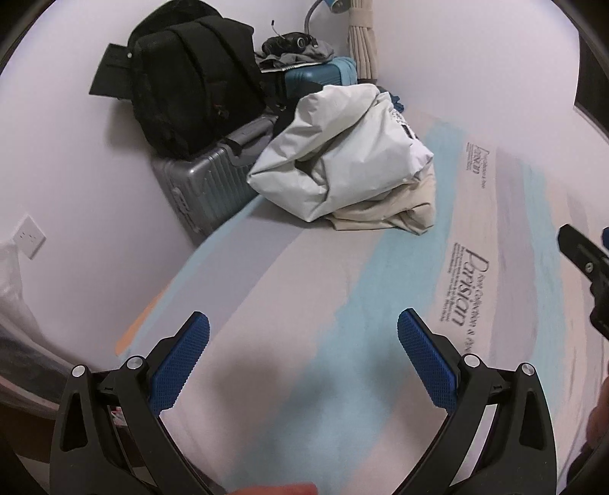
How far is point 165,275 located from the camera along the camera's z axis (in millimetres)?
714

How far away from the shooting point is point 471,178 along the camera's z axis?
21.94 inches

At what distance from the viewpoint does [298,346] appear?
0.308m

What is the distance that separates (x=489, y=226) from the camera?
1.481 ft

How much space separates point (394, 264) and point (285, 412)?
11.79 inches

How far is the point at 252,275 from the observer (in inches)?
15.24

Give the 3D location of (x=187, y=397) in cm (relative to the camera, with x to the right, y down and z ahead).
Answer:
(-16.5, 20.9, 25.8)

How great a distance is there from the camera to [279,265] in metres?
0.396

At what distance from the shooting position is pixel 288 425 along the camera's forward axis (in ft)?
0.782

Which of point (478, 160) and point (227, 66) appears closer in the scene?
point (227, 66)

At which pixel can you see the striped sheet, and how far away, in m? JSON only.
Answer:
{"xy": [305, 381], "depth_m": 0.276}

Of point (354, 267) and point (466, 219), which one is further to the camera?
point (466, 219)

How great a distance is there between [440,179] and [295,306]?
0.535 m

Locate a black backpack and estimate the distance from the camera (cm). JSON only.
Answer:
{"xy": [187, 76], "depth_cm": 34.0}

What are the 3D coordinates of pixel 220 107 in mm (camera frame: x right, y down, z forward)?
(-183, -317, 428)

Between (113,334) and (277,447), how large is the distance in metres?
0.708

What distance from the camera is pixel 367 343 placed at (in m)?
0.313

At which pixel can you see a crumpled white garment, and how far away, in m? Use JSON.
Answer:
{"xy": [339, 152], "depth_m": 0.318}

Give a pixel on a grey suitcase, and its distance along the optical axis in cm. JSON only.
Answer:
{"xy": [206, 179], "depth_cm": 46.1}

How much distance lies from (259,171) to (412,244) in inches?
12.41

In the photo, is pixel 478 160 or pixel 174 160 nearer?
pixel 174 160
